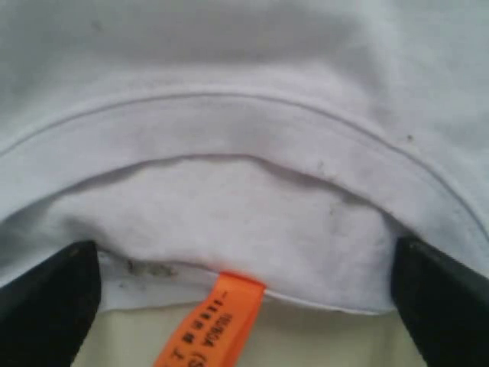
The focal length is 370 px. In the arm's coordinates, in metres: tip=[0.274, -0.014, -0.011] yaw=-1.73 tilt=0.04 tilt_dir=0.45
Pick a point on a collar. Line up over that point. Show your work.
Collar: at (229, 122)
Spot straight below the gripper: (248, 266)
Error right in the picture ≈ -0.006 m
Error up in the picture ≈ 0.046 m
Picture right, in the arm's axes = (cos(yaw), sin(yaw)) = (cos(-1.73), sin(-1.73)) = (-0.159, -0.987)
Picture up, in the arm's axes = (-sin(yaw), cos(yaw)) = (0.987, -0.159)
Move = error right · picture right + error up · picture up = -0.006 · (-0.159, -0.987) + 0.046 · (0.987, -0.159) = (0.046, -0.001) m
Target = tip + move = (0.274, -0.014) + (0.046, -0.001) = (0.320, -0.015) m
Length of the move = √(0.046² + (-0.001)²) = 0.046 m
Lined up before the move (within 0.02 m)? 0.046 ≥ 0.02, so no
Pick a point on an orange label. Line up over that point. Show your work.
Orange label: at (206, 325)
Spot straight below the gripper: (248, 266)
Error right in the picture ≈ -0.010 m
Error up in the picture ≈ 0.004 m
Picture right, in the arm's axes = (cos(yaw), sin(yaw)) = (cos(-1.73), sin(-1.73)) = (-0.159, -0.987)
Picture up, in the arm's axes = (-sin(yaw), cos(yaw)) = (0.987, -0.159)
Move = error right · picture right + error up · picture up = -0.010 · (-0.159, -0.987) + 0.004 · (0.987, -0.159) = (0.006, 0.009) m
Target = tip + move = (0.274, -0.014) + (0.006, 0.009) = (0.280, -0.005) m
Length of the move = √(0.006² + 0.009²) = 0.011 m
Lined up before the move (within 0.02 m)? 0.011 < 0.02, so yes
